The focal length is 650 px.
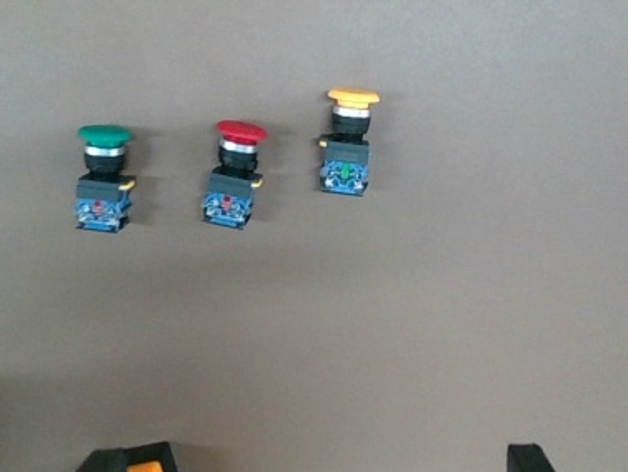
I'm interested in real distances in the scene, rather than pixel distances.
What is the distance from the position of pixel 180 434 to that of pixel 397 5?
404 mm

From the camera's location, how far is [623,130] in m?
0.49

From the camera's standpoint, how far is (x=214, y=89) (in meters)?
0.50

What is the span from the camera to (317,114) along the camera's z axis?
0.50 meters

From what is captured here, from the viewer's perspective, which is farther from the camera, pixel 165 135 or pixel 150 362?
pixel 150 362

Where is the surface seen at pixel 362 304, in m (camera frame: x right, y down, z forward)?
(0.041, 0.057, 0.540)

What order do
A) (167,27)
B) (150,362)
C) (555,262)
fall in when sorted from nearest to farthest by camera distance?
(167,27) < (555,262) < (150,362)

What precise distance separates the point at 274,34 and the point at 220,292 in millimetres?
212

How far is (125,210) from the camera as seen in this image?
515 mm

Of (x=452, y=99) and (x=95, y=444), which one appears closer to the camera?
(x=452, y=99)

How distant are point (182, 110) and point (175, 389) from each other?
23.8 cm

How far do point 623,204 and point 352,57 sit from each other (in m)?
0.25

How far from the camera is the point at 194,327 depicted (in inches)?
21.77

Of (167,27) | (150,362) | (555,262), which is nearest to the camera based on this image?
(167,27)

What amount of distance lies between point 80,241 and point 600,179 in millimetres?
424

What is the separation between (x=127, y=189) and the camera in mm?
503

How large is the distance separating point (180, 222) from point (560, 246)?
0.31m

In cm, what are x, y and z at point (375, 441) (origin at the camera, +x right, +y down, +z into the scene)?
(5.5, 18.2, 57.3)

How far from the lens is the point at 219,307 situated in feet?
1.79

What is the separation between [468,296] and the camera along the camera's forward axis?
53.4cm

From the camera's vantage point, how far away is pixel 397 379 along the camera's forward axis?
0.56 meters

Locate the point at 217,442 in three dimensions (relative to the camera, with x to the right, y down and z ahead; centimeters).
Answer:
(-8.5, 18.2, 58.0)
